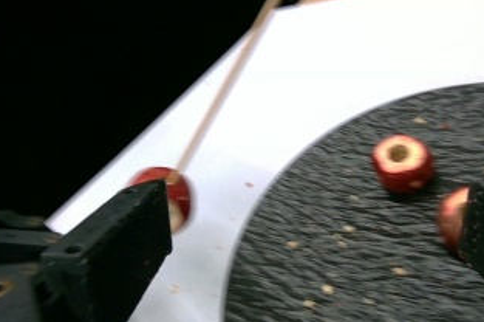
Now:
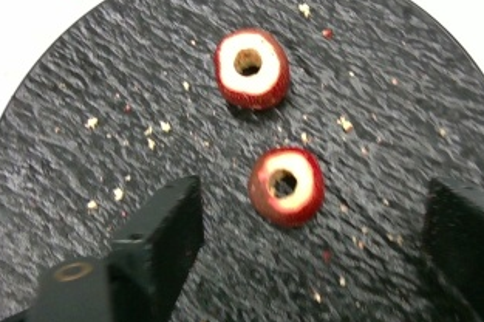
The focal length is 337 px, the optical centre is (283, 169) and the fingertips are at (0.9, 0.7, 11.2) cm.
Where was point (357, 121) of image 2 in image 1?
out of view
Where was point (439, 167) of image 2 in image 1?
out of view
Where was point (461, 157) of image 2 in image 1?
out of view
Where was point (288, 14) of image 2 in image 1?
[409, 128]
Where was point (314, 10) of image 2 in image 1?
[426, 118]
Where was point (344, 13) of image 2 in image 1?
[451, 110]
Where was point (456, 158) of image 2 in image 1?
out of view
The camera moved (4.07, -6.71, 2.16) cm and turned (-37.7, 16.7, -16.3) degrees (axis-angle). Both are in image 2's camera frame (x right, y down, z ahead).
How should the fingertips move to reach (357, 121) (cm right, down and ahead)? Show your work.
Same point in image 1: out of view, so can't triangulate
Depth by eye ≈ 13.6 cm
Right of the camera = (x − centre x) × depth / focal length = (357 − 283) × 13.6 / 337 = 3.0 cm
Down from the camera = (y − centre y) × depth / focal length = (121 − 169) × 13.6 / 337 = -1.9 cm
From the fingertips = (right, down, depth) − fingertips = (3.0, -1.9, 13.6) − (0.9, 0.7, 11.2) = (2.1, -2.6, 2.4) cm
Would closing now pinch that exact spot? no
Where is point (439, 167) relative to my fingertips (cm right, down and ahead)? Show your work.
Same point in image 1: out of view, so can't triangulate
Depth by eye ≈ 12.6 cm
Right of the camera = (x − centre x) × depth / focal length = (439 − 283) × 12.6 / 337 = 5.8 cm
Down from the camera = (y − centre y) × depth / focal length = (167 − 169) × 12.6 / 337 = -0.1 cm
From the fingertips = (right, down, depth) − fingertips = (5.8, -0.1, 12.6) − (0.9, 0.7, 11.2) = (4.9, -0.8, 1.4) cm
Would closing now pinch that exact spot? maybe
